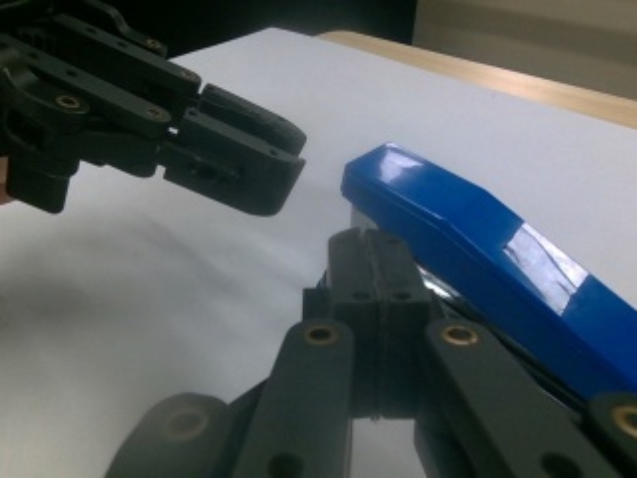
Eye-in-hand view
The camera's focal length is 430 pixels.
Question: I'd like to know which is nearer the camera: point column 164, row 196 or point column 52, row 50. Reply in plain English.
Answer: Point column 52, row 50 is closer to the camera.

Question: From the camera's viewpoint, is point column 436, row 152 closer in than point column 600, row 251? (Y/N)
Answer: N

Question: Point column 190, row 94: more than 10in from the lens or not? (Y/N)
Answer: N

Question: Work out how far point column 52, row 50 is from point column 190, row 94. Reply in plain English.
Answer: I'd say 1.8in.

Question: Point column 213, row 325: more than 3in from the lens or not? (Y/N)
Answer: Y

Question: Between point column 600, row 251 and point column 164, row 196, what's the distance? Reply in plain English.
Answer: Roughly 8.5in in a straight line.

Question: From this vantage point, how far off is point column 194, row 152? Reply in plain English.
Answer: Roughly 5.2in.

